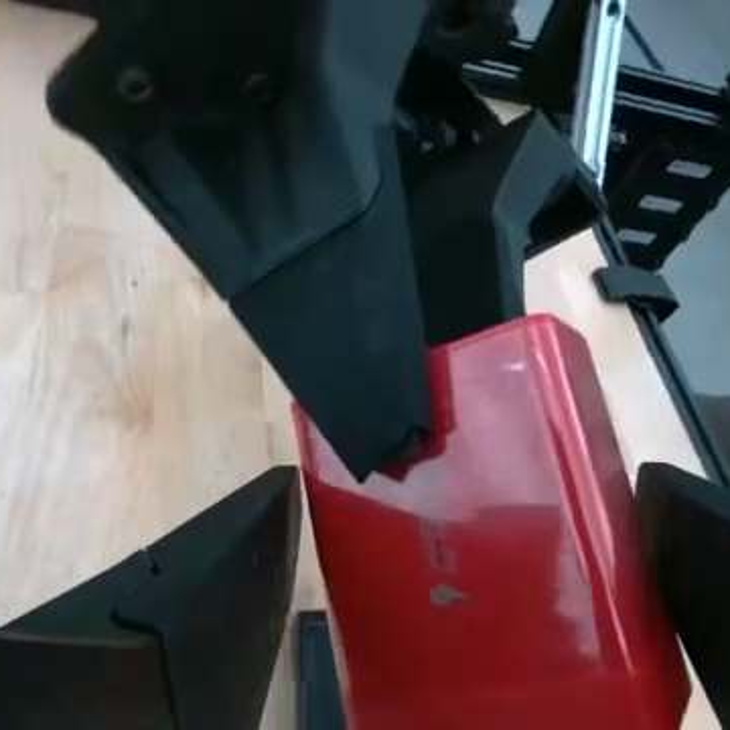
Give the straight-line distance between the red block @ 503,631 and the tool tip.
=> Around 29 millimetres.
